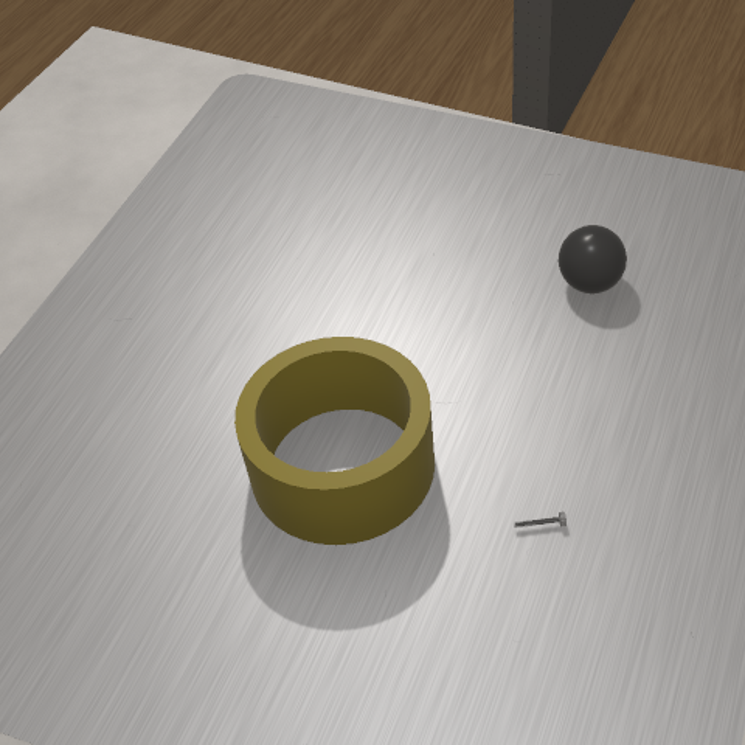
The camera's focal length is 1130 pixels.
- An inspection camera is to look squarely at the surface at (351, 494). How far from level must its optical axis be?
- 1 deg
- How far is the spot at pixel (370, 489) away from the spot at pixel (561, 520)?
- 0.098 metres
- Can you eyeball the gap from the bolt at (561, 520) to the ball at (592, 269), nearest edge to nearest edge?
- 0.147 metres
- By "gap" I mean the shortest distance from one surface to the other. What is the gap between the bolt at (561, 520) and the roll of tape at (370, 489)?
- 0.048 metres
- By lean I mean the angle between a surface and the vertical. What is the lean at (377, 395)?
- 0 deg
